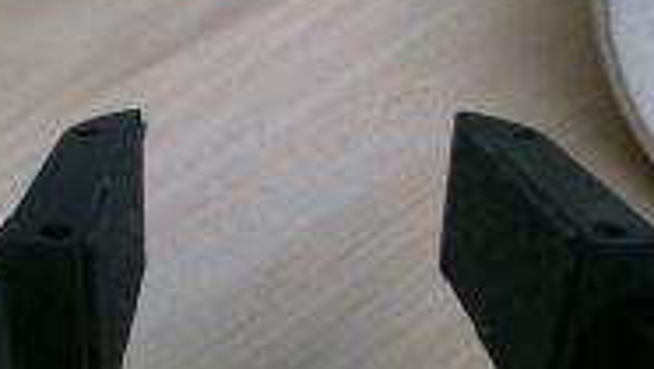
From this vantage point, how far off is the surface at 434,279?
15.2 cm
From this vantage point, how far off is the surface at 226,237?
15.2 cm
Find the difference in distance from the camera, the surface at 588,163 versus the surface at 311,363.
2.9 cm
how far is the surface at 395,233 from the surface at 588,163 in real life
4.7 cm
